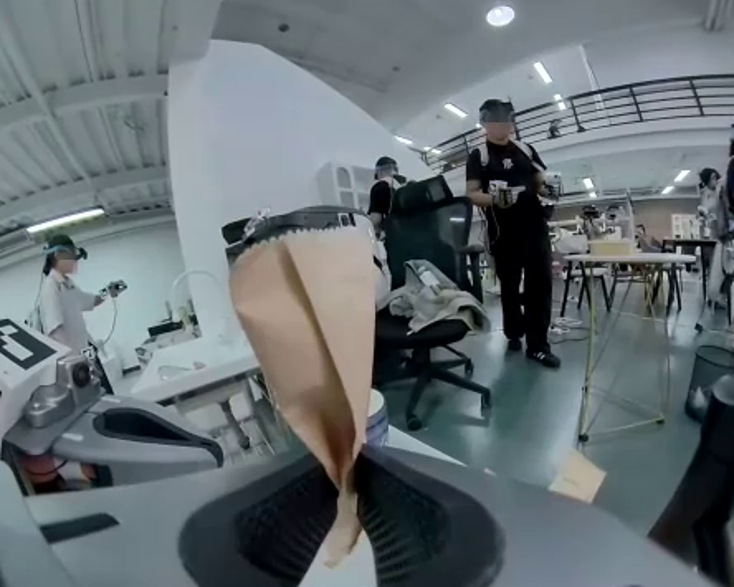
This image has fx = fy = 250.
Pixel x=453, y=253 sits 1245mm from the camera.
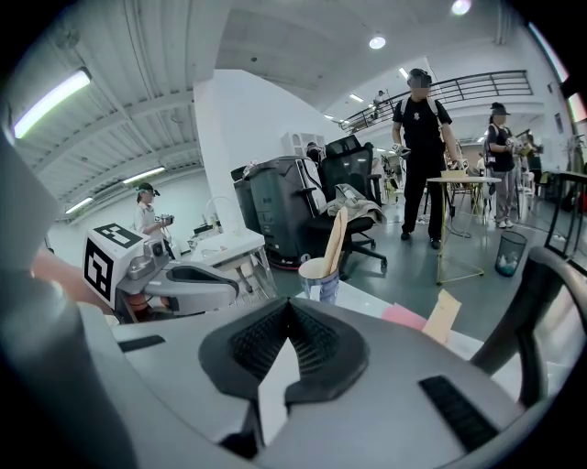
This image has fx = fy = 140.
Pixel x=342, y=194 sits 1171mm from the camera.
